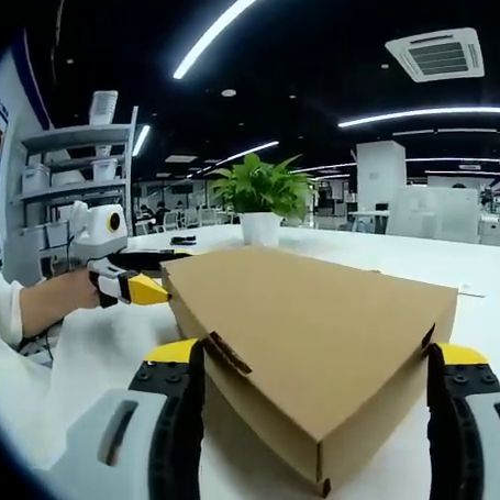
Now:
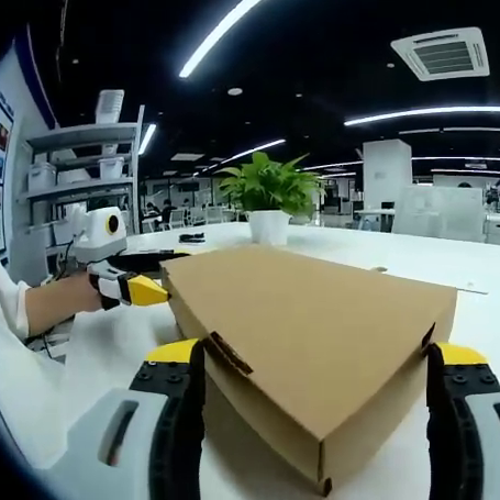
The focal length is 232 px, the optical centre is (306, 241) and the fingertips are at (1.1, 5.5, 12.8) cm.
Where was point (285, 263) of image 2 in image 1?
[283, 263]
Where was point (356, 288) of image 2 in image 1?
[354, 289]
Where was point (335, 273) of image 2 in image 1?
[333, 273]
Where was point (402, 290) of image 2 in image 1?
[401, 291]
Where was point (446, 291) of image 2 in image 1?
[446, 292]
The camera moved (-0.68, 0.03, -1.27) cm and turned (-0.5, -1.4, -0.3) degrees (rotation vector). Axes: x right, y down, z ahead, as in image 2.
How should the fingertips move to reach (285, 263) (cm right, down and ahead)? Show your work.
Same point in image 1: (283, 263)
Lens distortion: small
Without the rotation = (283, 263) rotated by (0.5, 1.4, 0.3) degrees = (289, 261)
Parallax in x = 289 − 285 = 4 px, too small to triangulate
Depth by eye ≈ 24.0 cm
Right of the camera = (x − centre x) × depth ÷ focal length = (285 − 306) × 24.0 ÷ 232 = -2.2 cm
Down from the camera = (y − centre y) × depth ÷ focal length = (263 − 241) × 24.0 ÷ 232 = 2.3 cm
Offset = (right, down, depth) − fingertips = (-2.2, 2.3, 24.0) − (1.1, 5.5, 12.8) = (-3.3, -3.2, 11.2) cm
If I closed now, would that point be between the fingertips? no
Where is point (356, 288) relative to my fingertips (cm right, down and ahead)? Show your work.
Same point in image 1: (354, 289)
Lens distortion: small
Without the rotation = (354, 289) rotated by (0.5, 1.4, 0.3) degrees = (360, 287)
Parallax in x = 360 − 356 = 4 px, too small to triangulate
Depth by eye ≈ 16.6 cm
Right of the camera ≈ 3.7 cm
Down from the camera ≈ 3.5 cm
Offset = (right, down, depth) − fingertips = (3.7, 3.5, 16.6) − (1.1, 5.5, 12.8) = (2.6, -2.0, 3.8) cm
If I closed now, would that point be between the fingertips? no
